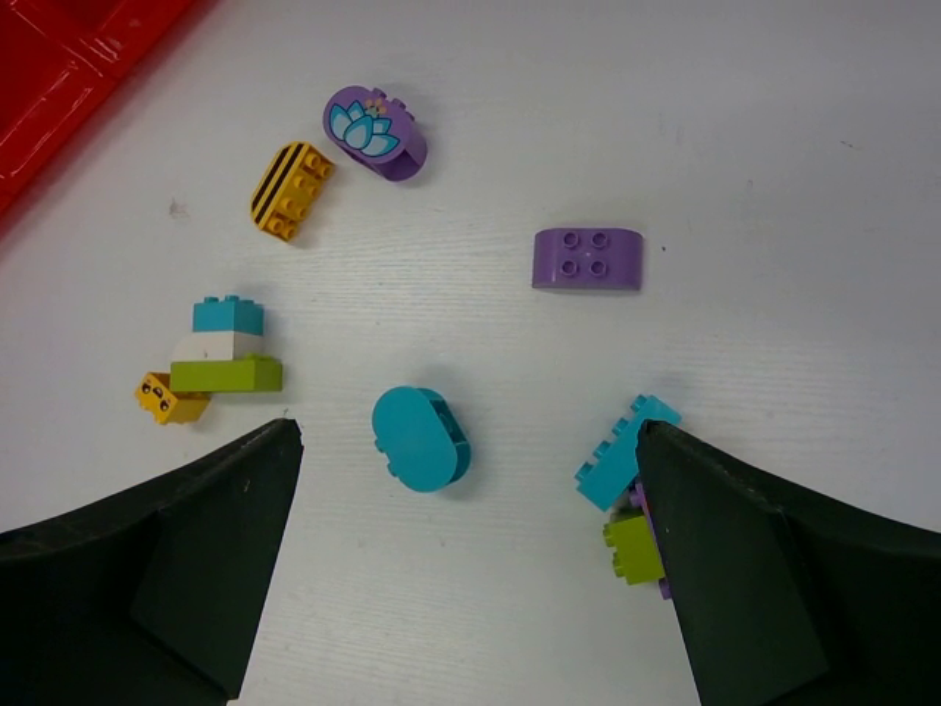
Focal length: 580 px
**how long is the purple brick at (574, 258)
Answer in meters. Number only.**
0.060

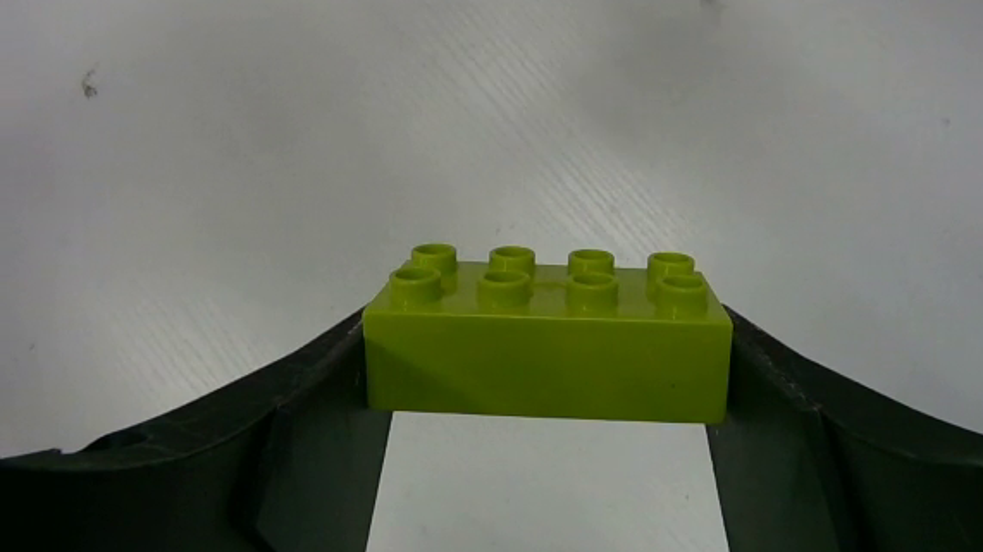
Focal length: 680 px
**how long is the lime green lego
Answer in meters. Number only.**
0.064

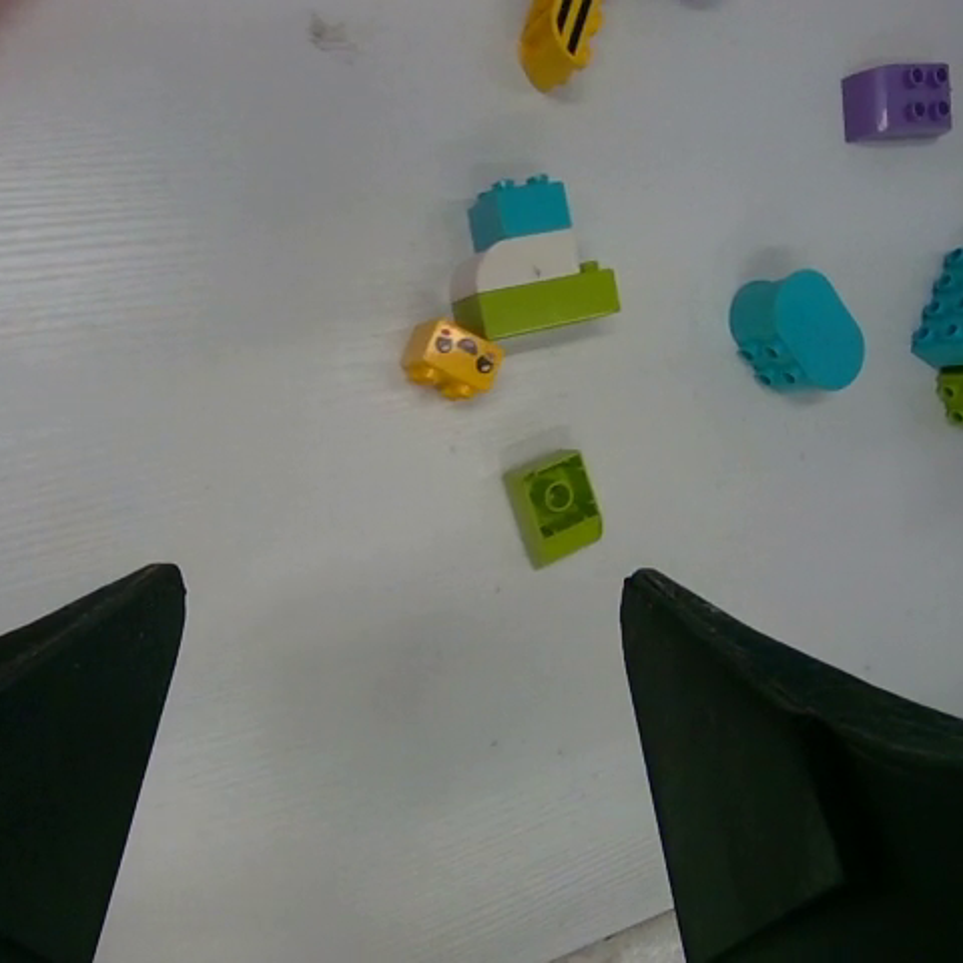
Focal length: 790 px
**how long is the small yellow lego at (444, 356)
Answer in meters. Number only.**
0.038

